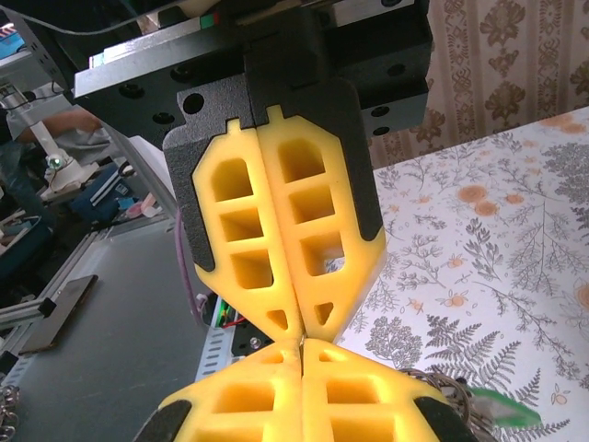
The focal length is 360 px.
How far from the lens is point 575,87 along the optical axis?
2.092 feet

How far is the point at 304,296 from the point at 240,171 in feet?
0.118

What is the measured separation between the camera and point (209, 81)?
0.099 metres

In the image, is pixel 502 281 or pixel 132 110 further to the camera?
pixel 502 281

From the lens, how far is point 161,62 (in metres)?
0.092

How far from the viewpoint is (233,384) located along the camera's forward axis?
2.78 inches

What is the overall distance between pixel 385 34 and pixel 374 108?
2.6 cm

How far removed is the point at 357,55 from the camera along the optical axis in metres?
0.105

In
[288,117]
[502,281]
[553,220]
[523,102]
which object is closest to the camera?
[288,117]

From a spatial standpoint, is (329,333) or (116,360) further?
(116,360)

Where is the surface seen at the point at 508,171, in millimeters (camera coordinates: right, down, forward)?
(314, -73, 530)

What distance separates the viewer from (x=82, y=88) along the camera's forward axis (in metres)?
0.097

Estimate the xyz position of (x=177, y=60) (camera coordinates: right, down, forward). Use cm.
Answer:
(-3.1, -4.1, 9.1)

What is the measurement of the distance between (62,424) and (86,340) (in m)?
0.141

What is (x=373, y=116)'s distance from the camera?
0.129 metres

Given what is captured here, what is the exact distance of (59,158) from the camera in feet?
3.791

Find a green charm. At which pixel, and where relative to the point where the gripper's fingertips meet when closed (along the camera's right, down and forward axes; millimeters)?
(497, 409), offset (171, 126, 212)

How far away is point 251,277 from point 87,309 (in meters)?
0.684
